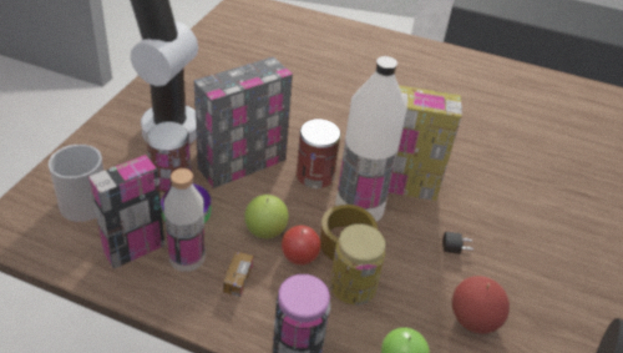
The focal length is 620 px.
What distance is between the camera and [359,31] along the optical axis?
159.6cm

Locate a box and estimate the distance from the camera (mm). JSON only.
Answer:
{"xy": [128, 210], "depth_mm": 923}

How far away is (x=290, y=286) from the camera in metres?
0.816

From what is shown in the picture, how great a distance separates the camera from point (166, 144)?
104.5 centimetres

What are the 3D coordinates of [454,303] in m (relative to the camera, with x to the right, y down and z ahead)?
(0.212, 0.188, 0.942)

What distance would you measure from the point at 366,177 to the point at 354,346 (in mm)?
265

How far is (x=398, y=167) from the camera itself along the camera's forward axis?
3.671 feet

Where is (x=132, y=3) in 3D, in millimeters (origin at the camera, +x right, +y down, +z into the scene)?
(-304, -294, 1025)

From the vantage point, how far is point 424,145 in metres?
1.075

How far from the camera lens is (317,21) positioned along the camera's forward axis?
161.7 centimetres

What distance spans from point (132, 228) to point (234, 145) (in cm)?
23.9

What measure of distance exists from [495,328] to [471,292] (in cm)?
6.2

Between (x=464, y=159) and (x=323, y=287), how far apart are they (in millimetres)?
555

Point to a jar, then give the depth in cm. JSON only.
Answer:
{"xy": [300, 324], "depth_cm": 79.6}

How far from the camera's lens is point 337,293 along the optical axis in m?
0.970

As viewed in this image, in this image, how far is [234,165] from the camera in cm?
112.5
